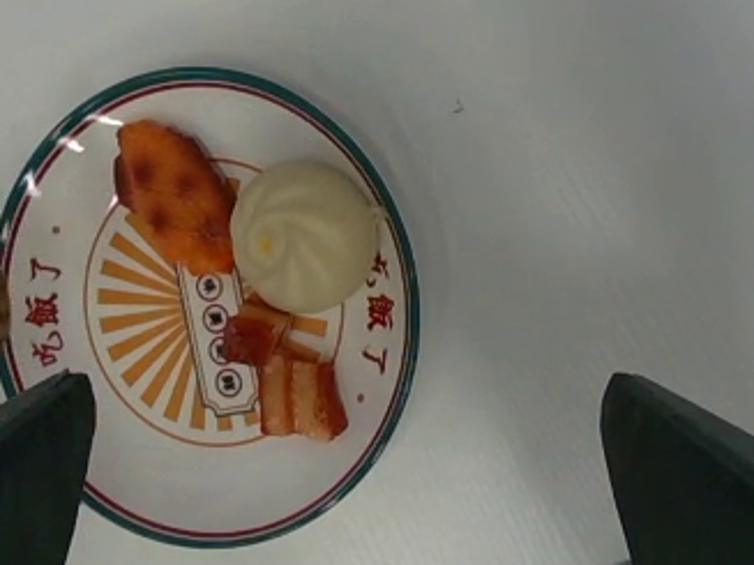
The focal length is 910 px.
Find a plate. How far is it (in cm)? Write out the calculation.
Position in the image: (185, 471)
Edges: (208, 70), (208, 545)
Apparent size = 545 − 70 = 475 px
True size ≈ 20.0 cm
Depth = focal length × true size ÷ apparent size = 910 × 20.0 ÷ 475 = 38.3 cm
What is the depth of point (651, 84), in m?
0.335
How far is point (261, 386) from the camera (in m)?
0.374
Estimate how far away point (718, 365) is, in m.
0.333
